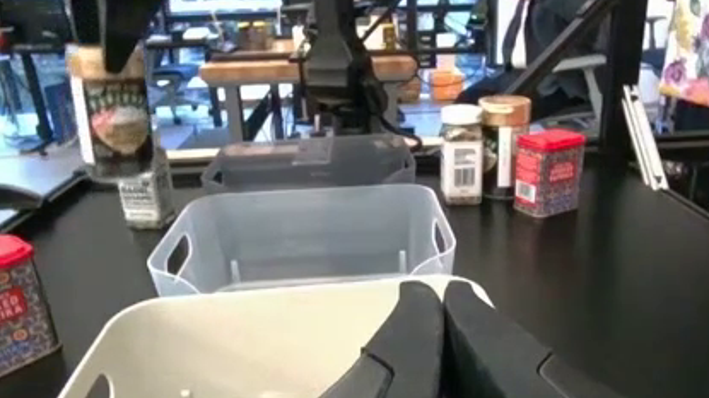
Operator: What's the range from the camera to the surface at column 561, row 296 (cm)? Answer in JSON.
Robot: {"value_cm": 46.8}
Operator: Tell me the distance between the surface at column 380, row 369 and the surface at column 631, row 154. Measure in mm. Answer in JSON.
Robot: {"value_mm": 798}
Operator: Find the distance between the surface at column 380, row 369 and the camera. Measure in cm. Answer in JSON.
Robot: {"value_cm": 6.9}
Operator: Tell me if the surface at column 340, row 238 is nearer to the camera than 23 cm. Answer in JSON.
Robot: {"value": false}
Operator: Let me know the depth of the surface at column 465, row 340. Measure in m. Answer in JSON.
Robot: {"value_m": 0.078}
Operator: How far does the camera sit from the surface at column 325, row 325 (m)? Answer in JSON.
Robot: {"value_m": 0.310}
